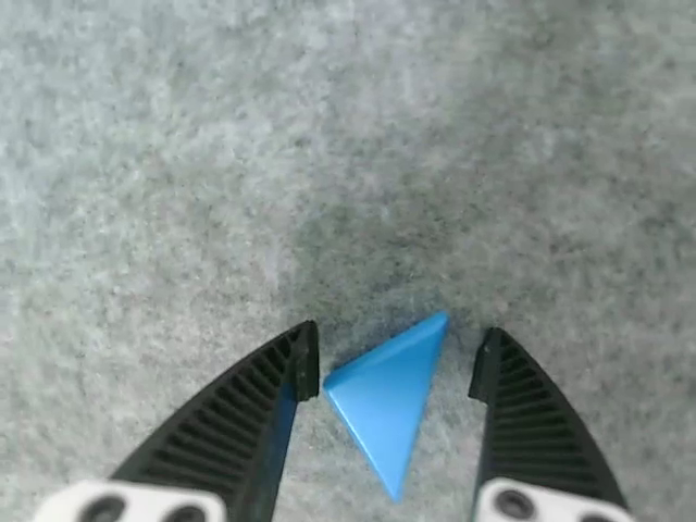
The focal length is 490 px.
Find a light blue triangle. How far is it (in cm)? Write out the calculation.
Position in the image: (390, 397)
Edges: (324, 380), (423, 407)
Span in the image = sqrt((423 - 324)**2 + (407 - 380)**2) = 103 px
Real span ~ 2.4 cm
Depth = focal length * real span / span in the image = 490 * 2.4 / 103 = 11.4 cm
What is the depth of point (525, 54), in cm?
11.0
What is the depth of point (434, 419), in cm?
12.4
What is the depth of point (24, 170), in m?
0.123
